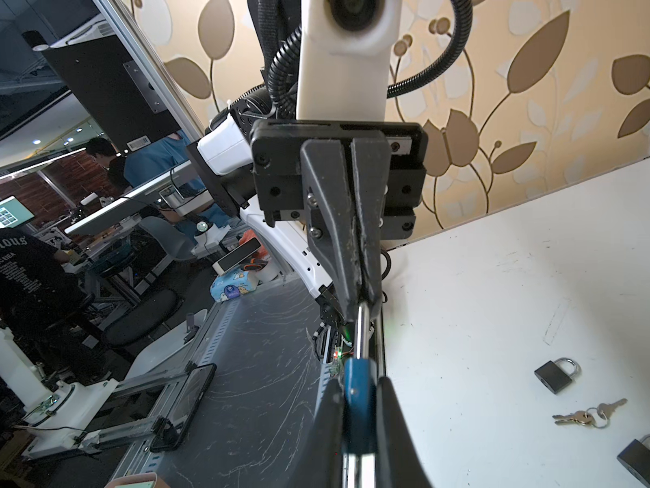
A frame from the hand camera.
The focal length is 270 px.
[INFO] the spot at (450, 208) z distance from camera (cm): 72.6
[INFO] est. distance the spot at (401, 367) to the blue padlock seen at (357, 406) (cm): 43.9
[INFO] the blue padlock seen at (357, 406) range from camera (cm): 8.1
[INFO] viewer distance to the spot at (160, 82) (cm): 65.3
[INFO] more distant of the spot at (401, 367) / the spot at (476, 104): spot at (476, 104)
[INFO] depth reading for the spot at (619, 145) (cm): 57.8
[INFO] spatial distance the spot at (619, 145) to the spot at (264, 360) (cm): 98.5
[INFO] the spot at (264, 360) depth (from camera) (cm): 65.3
